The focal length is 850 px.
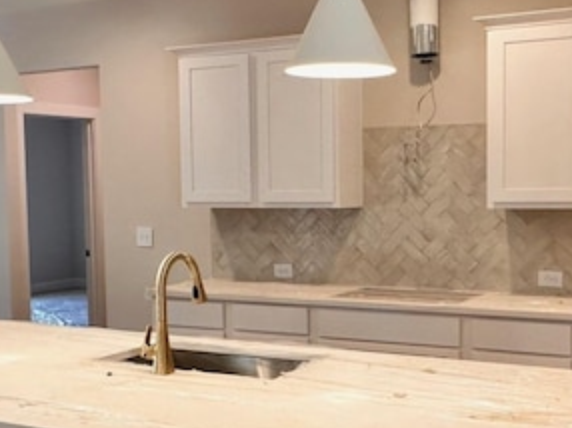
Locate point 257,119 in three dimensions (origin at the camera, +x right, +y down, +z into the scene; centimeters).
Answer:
(-15, -51, 461)

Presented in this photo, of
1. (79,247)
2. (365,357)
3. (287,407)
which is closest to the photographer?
(287,407)

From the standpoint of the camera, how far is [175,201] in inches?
209

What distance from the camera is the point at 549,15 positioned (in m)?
3.80

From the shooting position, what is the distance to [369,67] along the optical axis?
236cm

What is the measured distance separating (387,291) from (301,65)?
2259 mm

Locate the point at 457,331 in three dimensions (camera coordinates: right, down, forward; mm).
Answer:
(780, 533, 3812)

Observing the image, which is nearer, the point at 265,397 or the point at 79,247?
the point at 265,397

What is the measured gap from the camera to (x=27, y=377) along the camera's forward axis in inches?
96.2

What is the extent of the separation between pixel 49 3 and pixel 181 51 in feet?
4.27

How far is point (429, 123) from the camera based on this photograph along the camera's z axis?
4.43 metres

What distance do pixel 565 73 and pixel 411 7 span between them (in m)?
0.93

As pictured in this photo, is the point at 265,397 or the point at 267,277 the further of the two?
the point at 267,277

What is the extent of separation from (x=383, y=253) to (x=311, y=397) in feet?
8.23

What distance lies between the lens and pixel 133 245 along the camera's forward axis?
17.9 ft

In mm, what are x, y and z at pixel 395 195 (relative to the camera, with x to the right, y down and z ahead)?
(586, -100, 4523)

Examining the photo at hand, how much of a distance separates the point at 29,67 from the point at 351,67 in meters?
3.98

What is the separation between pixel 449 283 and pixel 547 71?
1.20m

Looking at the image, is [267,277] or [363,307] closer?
[363,307]

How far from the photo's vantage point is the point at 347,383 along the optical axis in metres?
2.23

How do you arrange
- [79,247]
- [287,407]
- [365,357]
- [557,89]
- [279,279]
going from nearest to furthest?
[287,407] → [365,357] → [557,89] → [279,279] → [79,247]

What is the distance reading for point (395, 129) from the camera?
452cm

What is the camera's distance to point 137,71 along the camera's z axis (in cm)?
539
